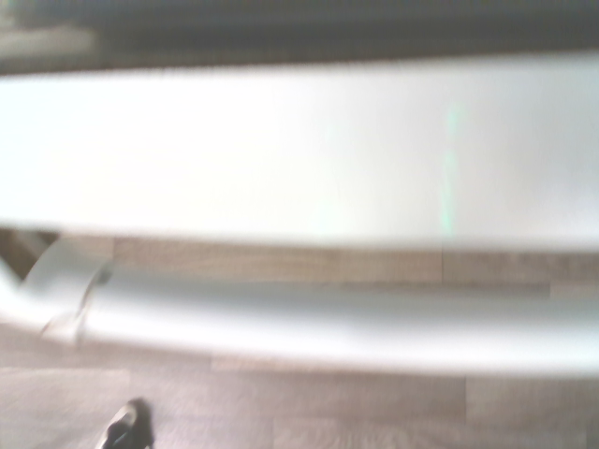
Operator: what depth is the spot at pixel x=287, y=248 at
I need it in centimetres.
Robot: 86.1
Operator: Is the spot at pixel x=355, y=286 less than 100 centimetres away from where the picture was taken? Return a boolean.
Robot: True
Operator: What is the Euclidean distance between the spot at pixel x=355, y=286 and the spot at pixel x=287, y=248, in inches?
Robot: 4.6
